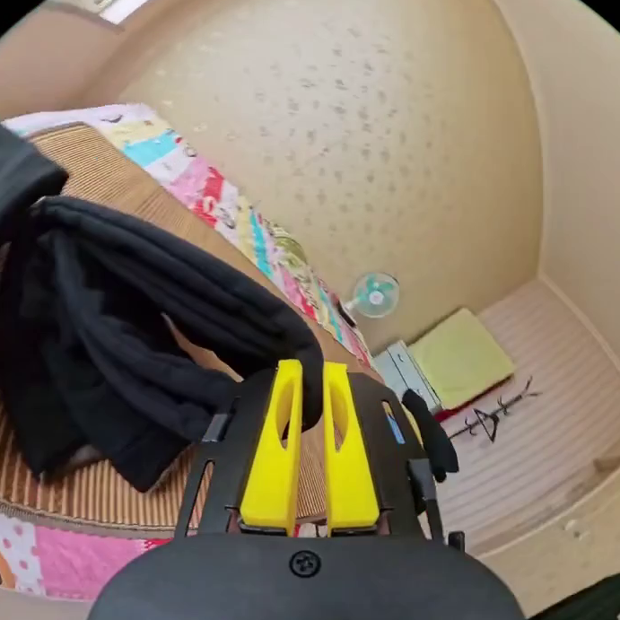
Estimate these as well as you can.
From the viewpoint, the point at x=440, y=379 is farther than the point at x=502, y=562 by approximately 170 centimeters.
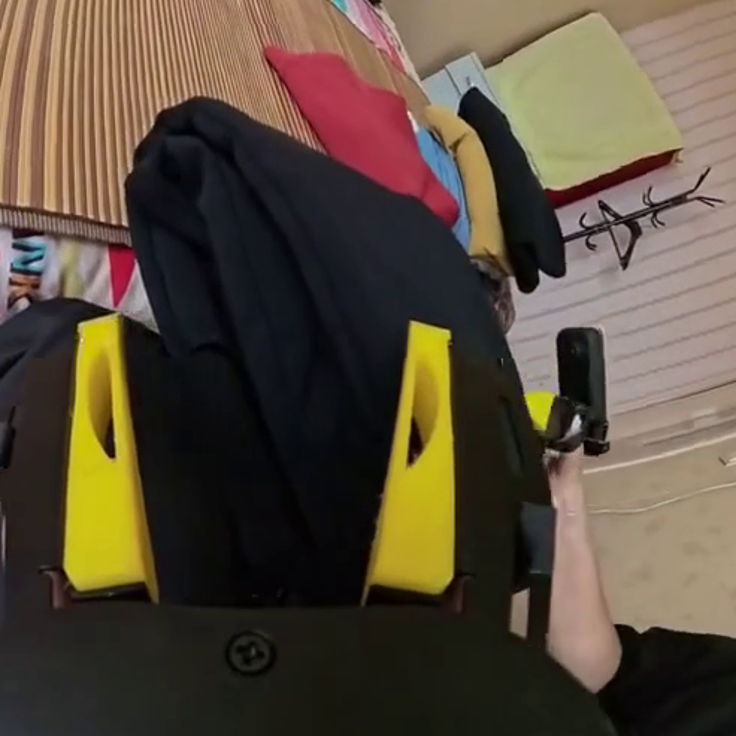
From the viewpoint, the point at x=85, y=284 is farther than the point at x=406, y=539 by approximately 15 centimeters.
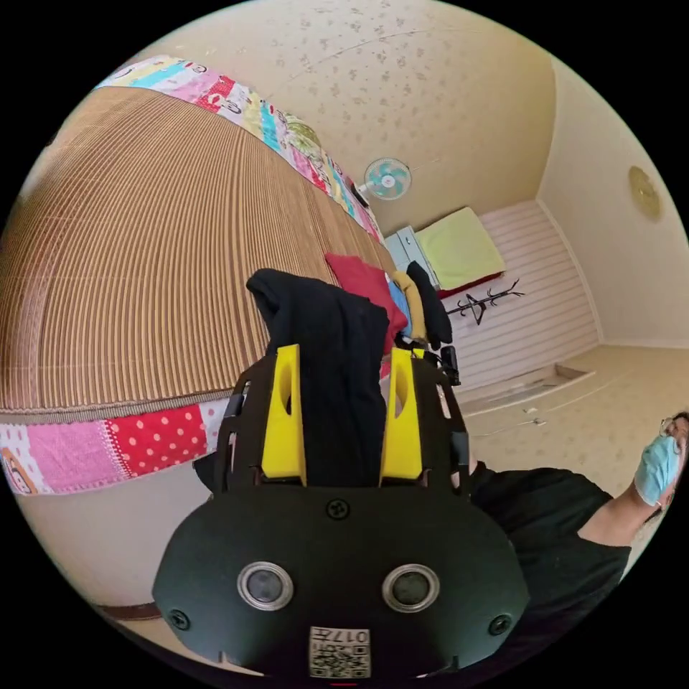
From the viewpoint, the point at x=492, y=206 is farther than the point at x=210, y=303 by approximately 172 centimeters.
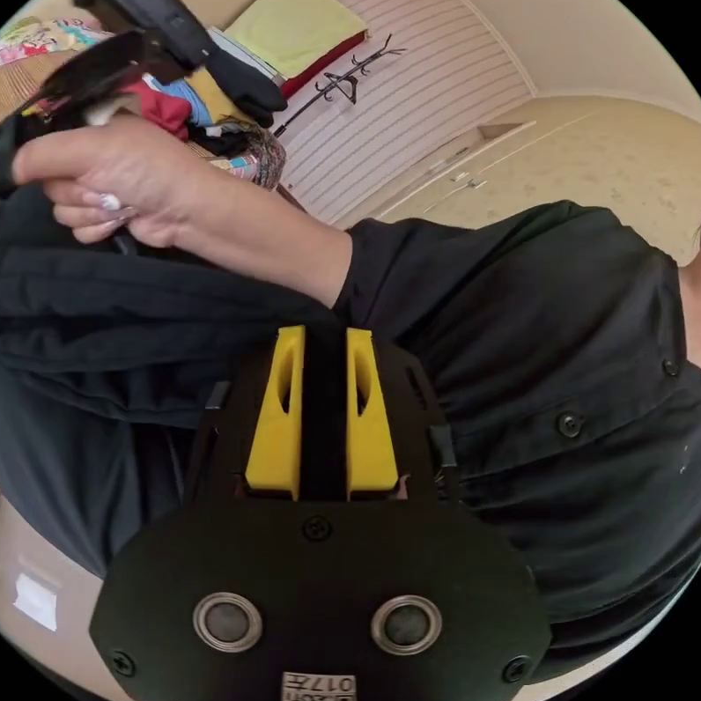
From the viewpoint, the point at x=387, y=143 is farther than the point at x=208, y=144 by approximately 130 centimeters.
